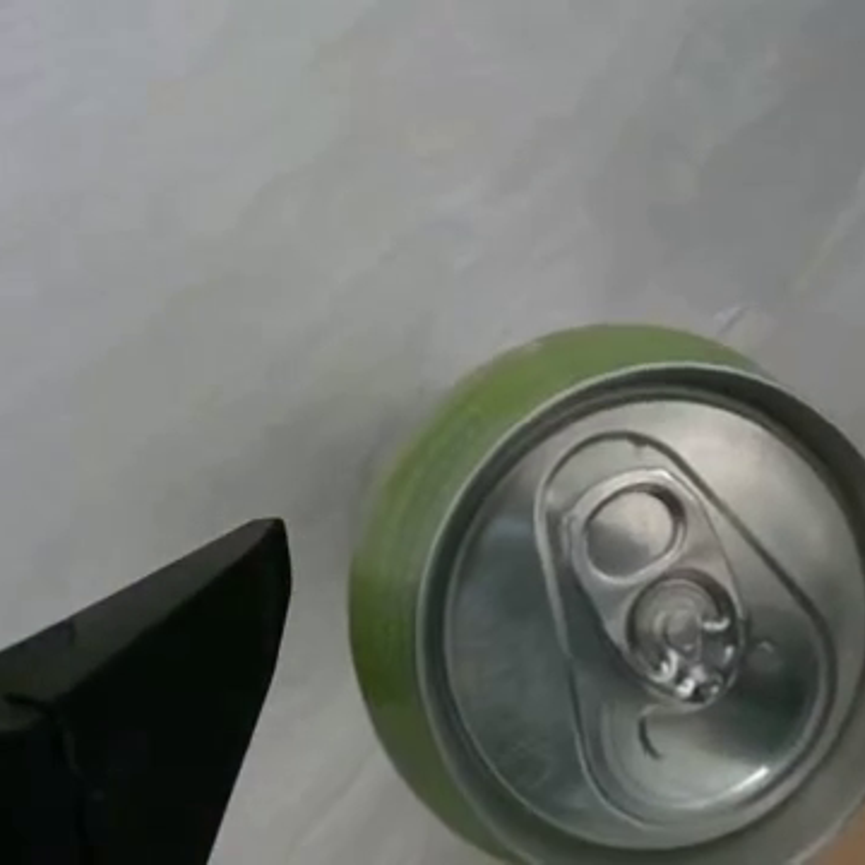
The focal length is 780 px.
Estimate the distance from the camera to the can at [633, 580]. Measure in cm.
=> 8.5
